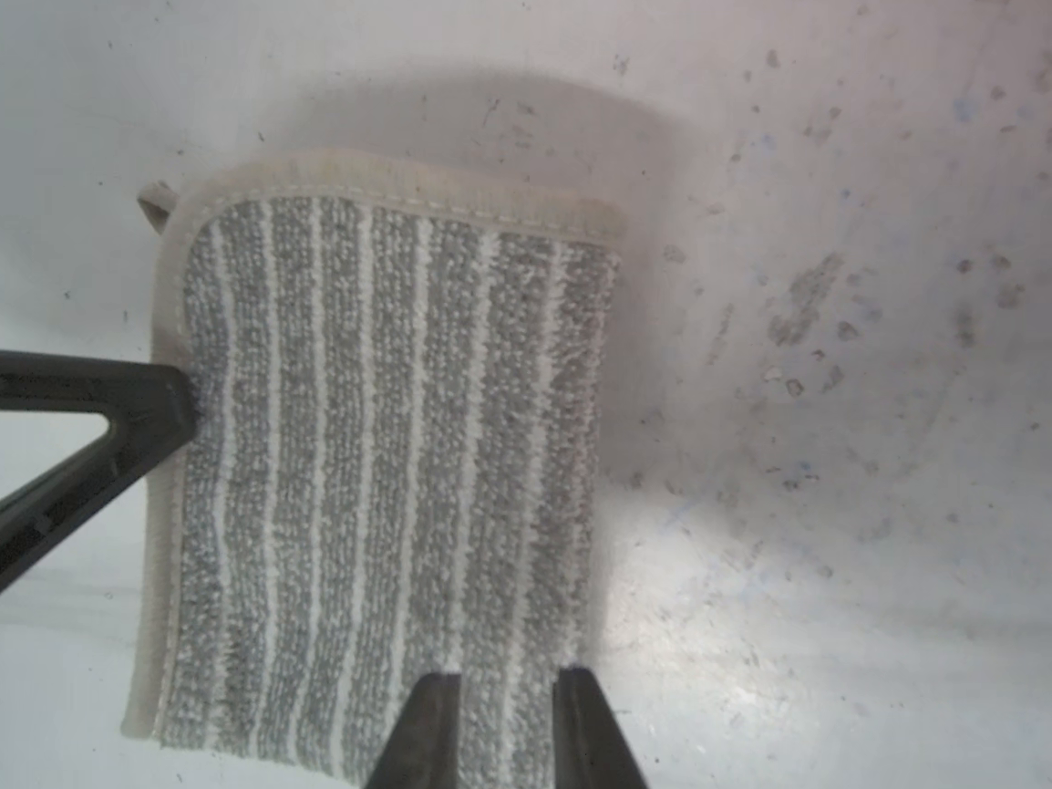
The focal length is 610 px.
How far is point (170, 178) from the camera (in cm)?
17.6
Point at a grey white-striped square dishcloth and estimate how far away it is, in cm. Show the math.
Location: (380, 302)
Opposite edges: (342, 778), (396, 161)
Size in pixels = √((396 − 342)² + (778 − 161)²) = 619 px
Physical size ≈ 13.8 cm
Depth = focal length × physical size / size in pixels = 610 × 13.8 / 619 = 13.6 cm
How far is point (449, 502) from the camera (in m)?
0.139
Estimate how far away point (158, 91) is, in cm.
17.4
